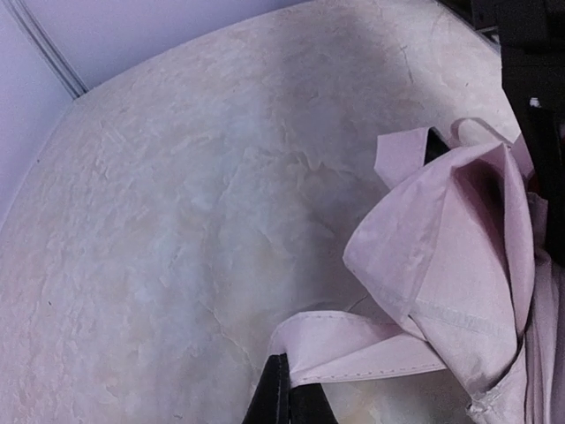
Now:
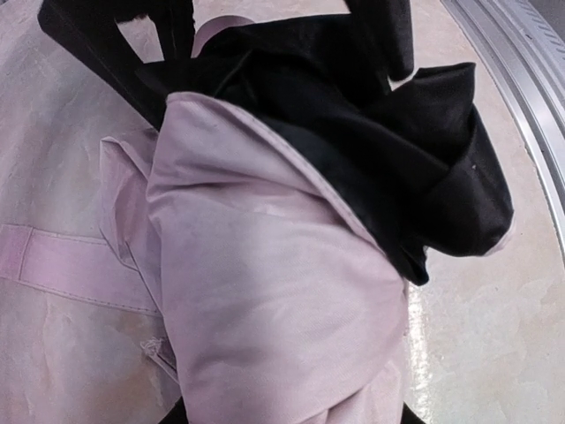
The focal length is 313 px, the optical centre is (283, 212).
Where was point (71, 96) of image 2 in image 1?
[226, 187]
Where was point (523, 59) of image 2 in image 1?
out of view
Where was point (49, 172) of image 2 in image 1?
[227, 256]
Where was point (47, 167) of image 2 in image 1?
[222, 251]
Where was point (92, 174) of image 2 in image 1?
[279, 256]
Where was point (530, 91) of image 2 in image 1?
out of view
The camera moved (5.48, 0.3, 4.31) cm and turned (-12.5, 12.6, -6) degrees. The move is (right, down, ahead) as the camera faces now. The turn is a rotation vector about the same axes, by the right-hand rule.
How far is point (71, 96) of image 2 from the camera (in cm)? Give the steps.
Match in image 1: (226, 187)
Lens distortion: too large to triangulate
Depth ≈ 16.7 cm
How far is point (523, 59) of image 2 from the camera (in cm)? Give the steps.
Match in image 1: out of view, so can't triangulate
Depth ≈ 16.2 cm
